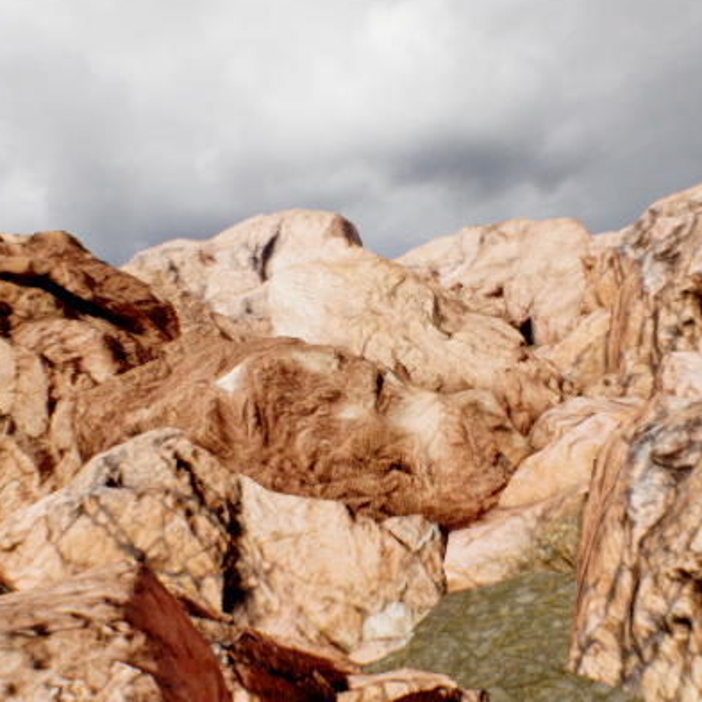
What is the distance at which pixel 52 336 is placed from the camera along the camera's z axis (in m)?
39.7

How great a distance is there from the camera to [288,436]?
29.6 meters

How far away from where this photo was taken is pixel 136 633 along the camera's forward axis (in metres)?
7.82

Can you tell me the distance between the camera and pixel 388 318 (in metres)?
38.4

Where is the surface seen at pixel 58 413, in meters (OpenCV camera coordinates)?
(-17.23, 3.78, 35.94)

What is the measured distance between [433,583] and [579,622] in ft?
31.0

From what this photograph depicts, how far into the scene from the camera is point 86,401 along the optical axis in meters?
36.8

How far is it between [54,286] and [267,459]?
25.2 metres

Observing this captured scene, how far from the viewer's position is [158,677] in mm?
7268

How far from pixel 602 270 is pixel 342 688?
51.2m

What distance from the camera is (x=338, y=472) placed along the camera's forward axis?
29.5 metres

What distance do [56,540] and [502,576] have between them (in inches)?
792

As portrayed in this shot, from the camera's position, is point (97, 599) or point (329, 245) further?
point (329, 245)

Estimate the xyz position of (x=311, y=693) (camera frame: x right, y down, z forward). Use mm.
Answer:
(-1200, 11261, 18779)

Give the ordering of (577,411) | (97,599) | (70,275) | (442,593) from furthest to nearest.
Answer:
(70,275), (577,411), (442,593), (97,599)

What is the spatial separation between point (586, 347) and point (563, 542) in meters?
30.7

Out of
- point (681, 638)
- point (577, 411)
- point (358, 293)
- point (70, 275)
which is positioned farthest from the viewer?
point (70, 275)

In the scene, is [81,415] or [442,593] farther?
[81,415]

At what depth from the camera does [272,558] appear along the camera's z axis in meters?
27.2

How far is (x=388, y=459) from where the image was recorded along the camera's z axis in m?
29.9

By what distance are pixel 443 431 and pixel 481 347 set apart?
10.2 meters

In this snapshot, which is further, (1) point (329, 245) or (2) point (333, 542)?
(1) point (329, 245)

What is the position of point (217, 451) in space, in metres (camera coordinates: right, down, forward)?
(-6.64, 5.12, 29.77)
